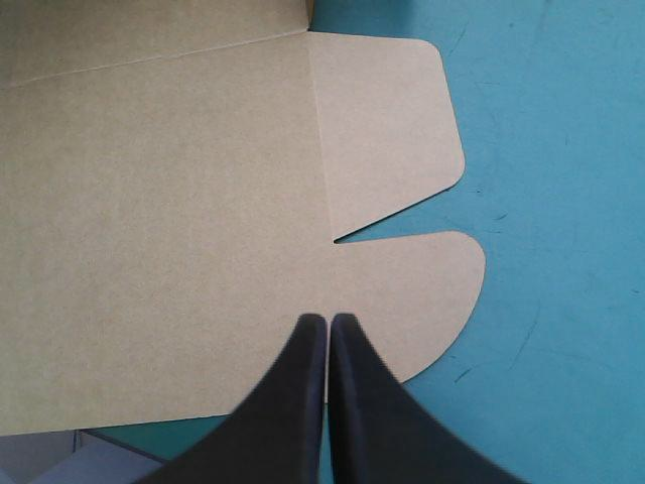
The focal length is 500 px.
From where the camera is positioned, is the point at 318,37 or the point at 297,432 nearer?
the point at 297,432

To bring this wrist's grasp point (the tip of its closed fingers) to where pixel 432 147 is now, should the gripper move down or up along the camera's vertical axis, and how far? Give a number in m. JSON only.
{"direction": "up", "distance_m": 0.082}

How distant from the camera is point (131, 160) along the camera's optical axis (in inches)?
14.83

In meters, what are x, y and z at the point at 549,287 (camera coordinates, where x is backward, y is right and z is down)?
(-0.310, 0.141, 0.043)

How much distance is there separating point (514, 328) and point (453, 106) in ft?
0.526

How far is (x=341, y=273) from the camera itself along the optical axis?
12.81 inches

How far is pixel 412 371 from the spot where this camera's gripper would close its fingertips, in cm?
19.4

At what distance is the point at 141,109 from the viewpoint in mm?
392

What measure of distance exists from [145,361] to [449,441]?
0.946ft

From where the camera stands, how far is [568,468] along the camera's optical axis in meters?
0.276

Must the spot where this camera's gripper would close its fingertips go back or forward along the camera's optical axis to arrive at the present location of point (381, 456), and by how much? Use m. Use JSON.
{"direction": "back", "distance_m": 0.057}

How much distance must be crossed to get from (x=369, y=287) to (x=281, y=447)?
256 mm

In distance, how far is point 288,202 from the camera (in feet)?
1.144

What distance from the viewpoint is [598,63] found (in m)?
0.359

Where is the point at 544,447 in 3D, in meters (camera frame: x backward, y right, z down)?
(-0.281, 0.125, 0.128)

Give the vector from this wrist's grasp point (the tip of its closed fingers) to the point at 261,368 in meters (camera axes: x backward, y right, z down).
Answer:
(-0.187, -0.038, 0.061)

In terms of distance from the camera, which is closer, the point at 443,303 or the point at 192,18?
the point at 443,303

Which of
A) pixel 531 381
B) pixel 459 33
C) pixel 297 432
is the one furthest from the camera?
pixel 459 33

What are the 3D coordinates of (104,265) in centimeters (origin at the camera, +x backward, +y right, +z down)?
(-34.8, -15.1, 3.3)

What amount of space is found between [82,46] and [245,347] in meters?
0.293

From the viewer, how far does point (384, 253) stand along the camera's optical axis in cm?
32.8

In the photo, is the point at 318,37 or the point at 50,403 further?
the point at 318,37

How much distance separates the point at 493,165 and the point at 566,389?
0.481ft

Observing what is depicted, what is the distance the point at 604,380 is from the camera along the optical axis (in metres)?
0.289

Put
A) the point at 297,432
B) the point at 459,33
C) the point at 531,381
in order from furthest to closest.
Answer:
the point at 459,33, the point at 531,381, the point at 297,432

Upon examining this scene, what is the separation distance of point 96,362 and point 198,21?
10.85 inches

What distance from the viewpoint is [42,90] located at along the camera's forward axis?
1.353ft
